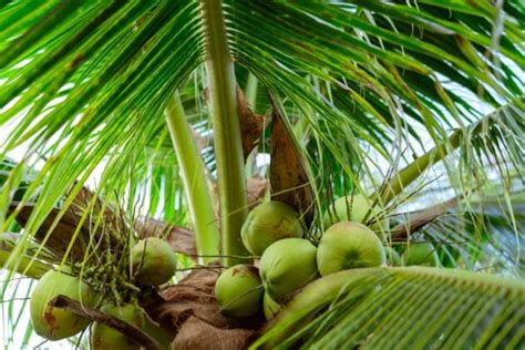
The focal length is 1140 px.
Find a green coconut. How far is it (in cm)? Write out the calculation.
Location: (55, 316)
Endpoints: (49, 339), (68, 275)
Apparent span = √((68 - 49)² + (339 - 275)²) = 67 px
Real span ≈ 20.3 cm
Depth = focal length · real span / apparent span = 1140 · 20.3 / 67 = 345.4 cm
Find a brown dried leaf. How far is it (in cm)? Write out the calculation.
Location: (289, 168)
Endpoints: (270, 95), (307, 226)
Apparent span = √((307 - 270)² + (226 - 95)²) = 136 px
Real span ≈ 41.7 cm
Depth = focal length · real span / apparent span = 1140 · 41.7 / 136 = 349.5 cm
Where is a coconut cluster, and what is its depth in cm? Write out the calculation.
Location: (304, 255)
Endpoints: (217, 281), (428, 244)
Apparent span = √((428 - 217)² + (281 - 244)²) = 214 px
Real span ≈ 63.3 cm
Depth = focal length · real span / apparent span = 1140 · 63.3 / 214 = 337.2 cm
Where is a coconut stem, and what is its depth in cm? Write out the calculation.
Location: (193, 181)
Endpoints: (173, 94), (210, 260)
Apparent span = √((210 - 173)² + (260 - 94)²) = 170 px
Real span ≈ 64.7 cm
Depth = focal length · real span / apparent span = 1140 · 64.7 / 170 = 433.9 cm
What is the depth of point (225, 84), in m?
3.638
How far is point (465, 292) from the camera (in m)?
2.942
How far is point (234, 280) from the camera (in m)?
3.459
